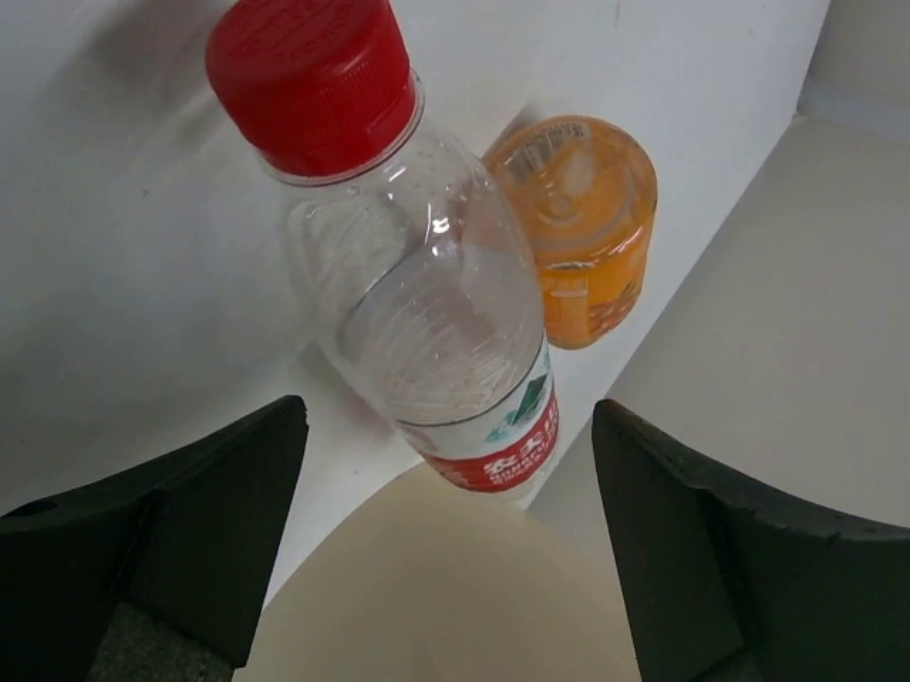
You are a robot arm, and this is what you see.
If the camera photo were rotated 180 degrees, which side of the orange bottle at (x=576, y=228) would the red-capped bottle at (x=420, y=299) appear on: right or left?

right

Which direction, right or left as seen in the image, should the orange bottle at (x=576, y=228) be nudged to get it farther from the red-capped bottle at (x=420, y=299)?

right

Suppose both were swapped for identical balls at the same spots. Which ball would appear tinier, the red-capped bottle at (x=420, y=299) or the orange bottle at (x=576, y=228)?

the orange bottle

